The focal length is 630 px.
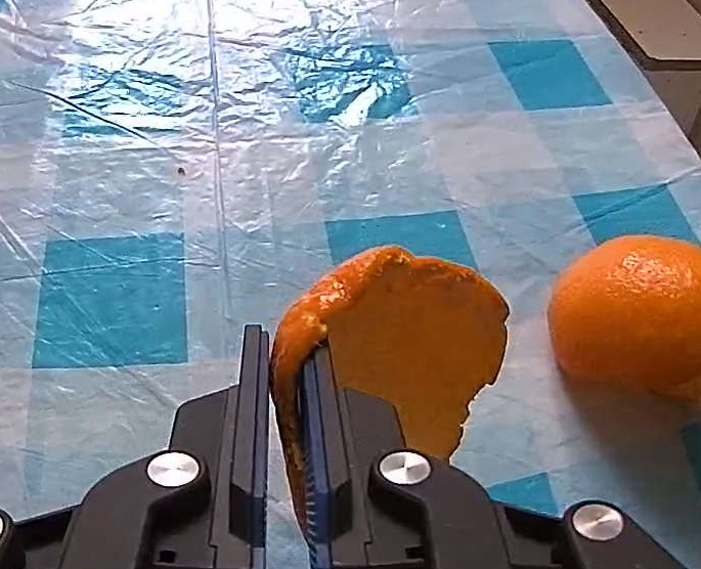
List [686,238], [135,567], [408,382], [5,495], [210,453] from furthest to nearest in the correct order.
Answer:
[686,238]
[5,495]
[408,382]
[210,453]
[135,567]

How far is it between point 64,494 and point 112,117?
0.17m

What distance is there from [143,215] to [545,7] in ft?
0.90

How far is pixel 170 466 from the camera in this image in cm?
7.9

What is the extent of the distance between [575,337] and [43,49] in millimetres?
288

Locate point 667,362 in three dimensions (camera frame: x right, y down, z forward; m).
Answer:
(0.102, 0.028, 0.185)

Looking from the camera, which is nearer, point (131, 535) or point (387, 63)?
point (131, 535)

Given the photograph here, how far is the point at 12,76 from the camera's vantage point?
0.901ft

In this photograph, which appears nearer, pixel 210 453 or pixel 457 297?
pixel 210 453

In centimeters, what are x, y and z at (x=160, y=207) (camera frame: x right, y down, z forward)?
(-7.6, -3.0, 24.2)

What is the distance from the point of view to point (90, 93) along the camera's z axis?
274 mm

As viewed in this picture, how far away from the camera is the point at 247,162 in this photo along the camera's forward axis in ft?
0.85

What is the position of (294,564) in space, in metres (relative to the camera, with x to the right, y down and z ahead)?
(-0.014, 0.084, 0.174)

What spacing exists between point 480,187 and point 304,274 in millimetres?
89

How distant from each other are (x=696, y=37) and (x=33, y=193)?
0.79m

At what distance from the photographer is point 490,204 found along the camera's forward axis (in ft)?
0.86

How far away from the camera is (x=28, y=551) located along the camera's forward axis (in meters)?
0.07

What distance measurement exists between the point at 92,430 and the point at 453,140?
0.20 meters

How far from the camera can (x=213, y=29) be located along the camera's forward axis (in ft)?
1.01

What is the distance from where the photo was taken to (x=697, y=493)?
0.633 ft

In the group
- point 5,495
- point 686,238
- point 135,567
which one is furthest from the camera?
point 686,238

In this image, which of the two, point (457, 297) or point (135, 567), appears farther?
point (457, 297)

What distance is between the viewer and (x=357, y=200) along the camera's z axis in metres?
0.26
